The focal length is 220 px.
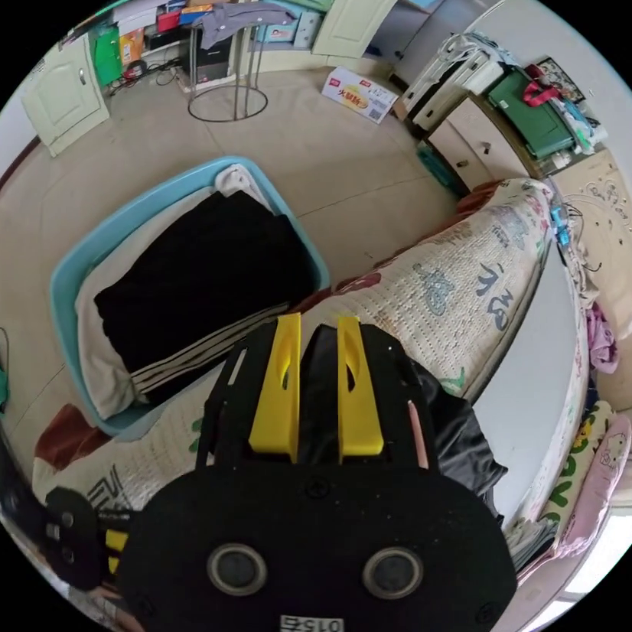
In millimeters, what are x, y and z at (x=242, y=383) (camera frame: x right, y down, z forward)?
(-28, 25, 77)

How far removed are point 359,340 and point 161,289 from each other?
382mm

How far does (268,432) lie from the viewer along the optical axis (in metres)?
0.061

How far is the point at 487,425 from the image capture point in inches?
8.88

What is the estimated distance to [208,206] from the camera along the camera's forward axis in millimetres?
367

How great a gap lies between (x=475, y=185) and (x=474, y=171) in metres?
0.077

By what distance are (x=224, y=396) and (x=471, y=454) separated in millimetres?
285

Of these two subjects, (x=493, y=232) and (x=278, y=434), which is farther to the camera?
(x=493, y=232)

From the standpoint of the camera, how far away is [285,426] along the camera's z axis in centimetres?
6.3

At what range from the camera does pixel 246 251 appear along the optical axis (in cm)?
37.4

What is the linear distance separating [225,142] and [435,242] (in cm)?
90.7

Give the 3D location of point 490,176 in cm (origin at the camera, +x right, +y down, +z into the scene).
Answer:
(89.2, -72.4, 75.2)

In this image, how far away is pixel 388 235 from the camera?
0.812 metres

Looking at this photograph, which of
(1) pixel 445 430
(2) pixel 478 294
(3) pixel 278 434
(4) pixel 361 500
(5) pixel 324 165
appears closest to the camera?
(4) pixel 361 500

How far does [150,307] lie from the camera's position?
317 mm

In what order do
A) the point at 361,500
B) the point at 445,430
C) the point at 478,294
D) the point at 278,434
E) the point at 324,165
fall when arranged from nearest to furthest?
the point at 361,500 → the point at 278,434 → the point at 445,430 → the point at 478,294 → the point at 324,165

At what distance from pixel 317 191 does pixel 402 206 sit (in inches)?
16.05

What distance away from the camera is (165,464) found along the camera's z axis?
0.138 meters

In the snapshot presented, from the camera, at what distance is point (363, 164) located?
0.858 metres

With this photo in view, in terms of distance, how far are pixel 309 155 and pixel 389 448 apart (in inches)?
40.38

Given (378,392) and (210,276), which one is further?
(210,276)

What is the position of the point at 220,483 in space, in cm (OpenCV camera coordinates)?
(-2.5, 4.3, 4.3)
